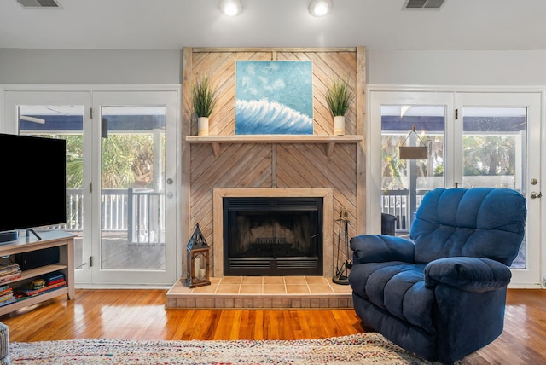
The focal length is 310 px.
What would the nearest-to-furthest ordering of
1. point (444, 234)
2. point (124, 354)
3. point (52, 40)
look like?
1. point (124, 354)
2. point (444, 234)
3. point (52, 40)

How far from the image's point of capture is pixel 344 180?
3.12 meters

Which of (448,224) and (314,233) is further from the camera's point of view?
(314,233)

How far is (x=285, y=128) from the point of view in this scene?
3.07 meters

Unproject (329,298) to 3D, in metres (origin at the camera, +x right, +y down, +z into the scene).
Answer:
(0.47, 0.97, 2.62)

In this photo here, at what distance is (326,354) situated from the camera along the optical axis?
1919mm

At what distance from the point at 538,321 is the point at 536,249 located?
41.3 inches

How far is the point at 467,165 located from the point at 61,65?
420 centimetres

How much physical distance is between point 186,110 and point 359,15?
1.82 meters

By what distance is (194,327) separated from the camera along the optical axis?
7.53 ft

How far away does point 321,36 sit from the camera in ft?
9.77

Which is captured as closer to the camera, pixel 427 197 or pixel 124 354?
pixel 124 354

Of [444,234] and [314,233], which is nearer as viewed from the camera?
[444,234]

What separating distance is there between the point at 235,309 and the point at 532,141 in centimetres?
331

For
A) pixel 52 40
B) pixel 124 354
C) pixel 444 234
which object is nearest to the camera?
pixel 124 354

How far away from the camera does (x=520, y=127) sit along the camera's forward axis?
318cm

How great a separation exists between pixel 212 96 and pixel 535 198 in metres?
3.38

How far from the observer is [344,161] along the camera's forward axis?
10.2 feet

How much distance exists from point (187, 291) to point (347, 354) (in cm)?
143

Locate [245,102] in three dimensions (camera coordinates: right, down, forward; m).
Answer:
(-0.27, -0.78, 3.08)

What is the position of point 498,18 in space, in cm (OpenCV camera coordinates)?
(199, -145, 276)

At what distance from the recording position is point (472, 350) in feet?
5.57

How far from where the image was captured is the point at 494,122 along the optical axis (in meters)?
3.18
